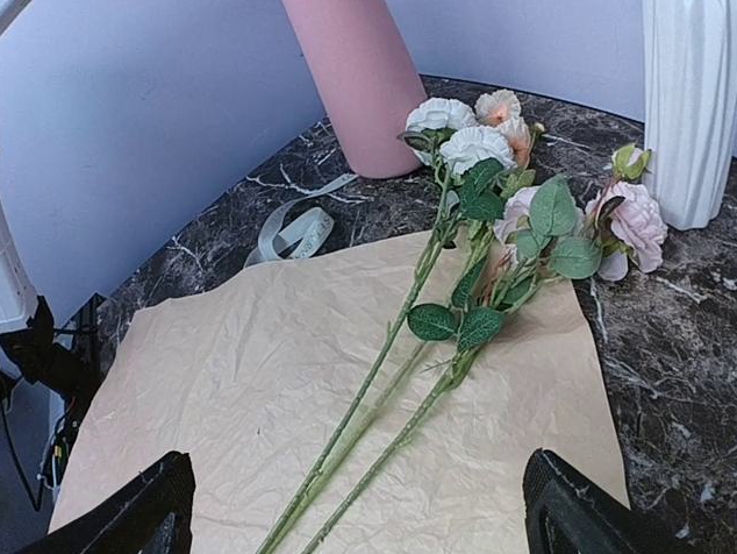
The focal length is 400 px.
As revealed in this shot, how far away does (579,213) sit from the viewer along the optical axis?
0.881 feet

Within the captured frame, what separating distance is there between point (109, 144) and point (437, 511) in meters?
0.661

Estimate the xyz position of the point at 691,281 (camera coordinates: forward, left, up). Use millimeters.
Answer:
(245, -256, -3)

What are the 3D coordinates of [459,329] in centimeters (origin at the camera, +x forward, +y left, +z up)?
(28.6, -6.7, -3.9)

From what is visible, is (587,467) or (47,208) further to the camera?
(47,208)

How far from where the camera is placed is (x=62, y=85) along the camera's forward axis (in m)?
0.435

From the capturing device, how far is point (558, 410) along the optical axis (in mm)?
234

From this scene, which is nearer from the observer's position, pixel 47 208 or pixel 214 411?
pixel 214 411

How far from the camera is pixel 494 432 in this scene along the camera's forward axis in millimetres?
242

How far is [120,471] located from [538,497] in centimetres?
41.9

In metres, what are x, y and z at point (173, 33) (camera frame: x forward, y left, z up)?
(0.503, 0.309, 0.391)

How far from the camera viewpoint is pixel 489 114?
17.69 inches

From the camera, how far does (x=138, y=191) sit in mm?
589

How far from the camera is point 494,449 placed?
9.24 inches

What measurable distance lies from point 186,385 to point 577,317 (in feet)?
1.212

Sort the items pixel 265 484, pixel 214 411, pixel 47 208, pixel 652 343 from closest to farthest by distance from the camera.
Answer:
pixel 652 343 < pixel 265 484 < pixel 214 411 < pixel 47 208

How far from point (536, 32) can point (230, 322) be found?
52.3 cm

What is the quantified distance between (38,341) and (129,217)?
29.0cm

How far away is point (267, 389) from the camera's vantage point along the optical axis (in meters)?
0.335

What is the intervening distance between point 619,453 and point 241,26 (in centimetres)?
74.4

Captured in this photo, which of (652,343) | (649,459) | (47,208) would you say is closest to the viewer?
(649,459)

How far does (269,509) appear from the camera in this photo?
261 mm

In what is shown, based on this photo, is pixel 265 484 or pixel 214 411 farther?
pixel 214 411
